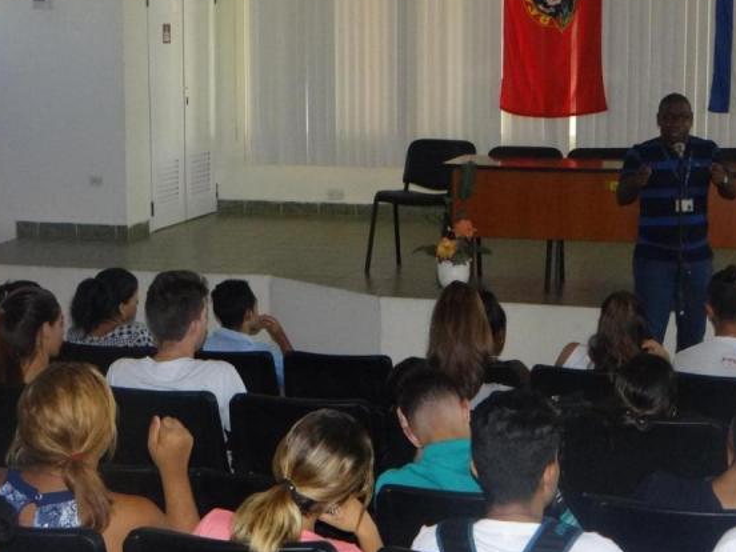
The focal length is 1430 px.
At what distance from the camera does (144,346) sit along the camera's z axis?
5780mm

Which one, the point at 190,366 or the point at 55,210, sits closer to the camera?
the point at 190,366

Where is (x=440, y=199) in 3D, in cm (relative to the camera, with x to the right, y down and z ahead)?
(47, -50, 937)

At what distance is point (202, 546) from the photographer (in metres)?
2.94

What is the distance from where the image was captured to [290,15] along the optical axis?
39.4ft

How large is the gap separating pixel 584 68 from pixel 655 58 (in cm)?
57

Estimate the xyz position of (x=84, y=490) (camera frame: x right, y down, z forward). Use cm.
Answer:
(-65, 49, 324)

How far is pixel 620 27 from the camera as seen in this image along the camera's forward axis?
37.4ft

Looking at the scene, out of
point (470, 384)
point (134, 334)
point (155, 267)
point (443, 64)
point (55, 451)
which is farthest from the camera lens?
point (443, 64)

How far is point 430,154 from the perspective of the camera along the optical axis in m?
10.4

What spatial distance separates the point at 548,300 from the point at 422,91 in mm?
4208

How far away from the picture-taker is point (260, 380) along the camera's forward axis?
18.1 ft

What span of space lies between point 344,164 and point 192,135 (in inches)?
51.8

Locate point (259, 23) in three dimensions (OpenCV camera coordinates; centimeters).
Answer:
(-92, -214, 1208)

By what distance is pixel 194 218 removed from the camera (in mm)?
11956

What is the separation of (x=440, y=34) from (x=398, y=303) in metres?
4.36

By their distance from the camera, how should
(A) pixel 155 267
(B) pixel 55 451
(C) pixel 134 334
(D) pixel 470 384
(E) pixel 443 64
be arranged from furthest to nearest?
1. (E) pixel 443 64
2. (A) pixel 155 267
3. (C) pixel 134 334
4. (D) pixel 470 384
5. (B) pixel 55 451

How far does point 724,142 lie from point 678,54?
0.78 metres

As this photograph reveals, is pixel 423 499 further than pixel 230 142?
No

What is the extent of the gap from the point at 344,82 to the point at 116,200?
2.36 metres

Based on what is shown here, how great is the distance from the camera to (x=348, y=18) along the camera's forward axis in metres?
11.9

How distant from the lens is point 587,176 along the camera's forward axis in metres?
8.54

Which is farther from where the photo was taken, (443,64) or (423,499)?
(443,64)
